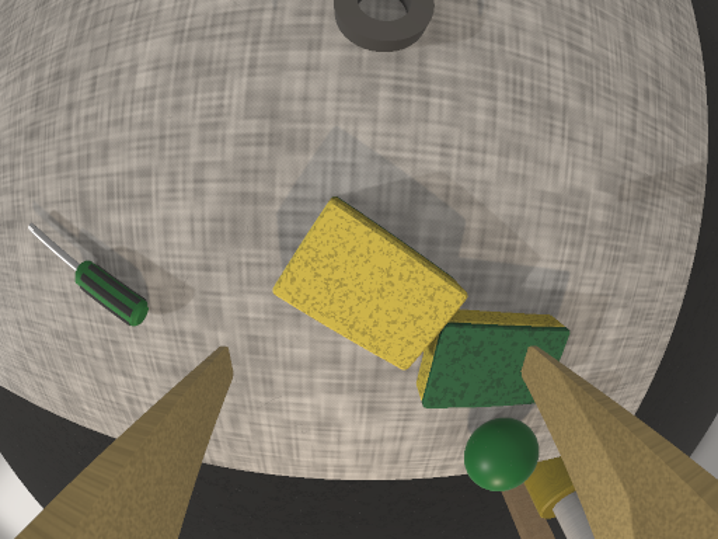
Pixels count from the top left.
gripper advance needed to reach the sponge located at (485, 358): 3 inches
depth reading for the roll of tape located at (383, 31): 6 inches
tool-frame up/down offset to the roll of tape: 6 inches up
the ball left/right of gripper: right
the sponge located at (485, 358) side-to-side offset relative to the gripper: 3 inches right
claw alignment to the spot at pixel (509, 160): 4 inches right / 3 inches up
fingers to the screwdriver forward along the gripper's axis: 3 inches
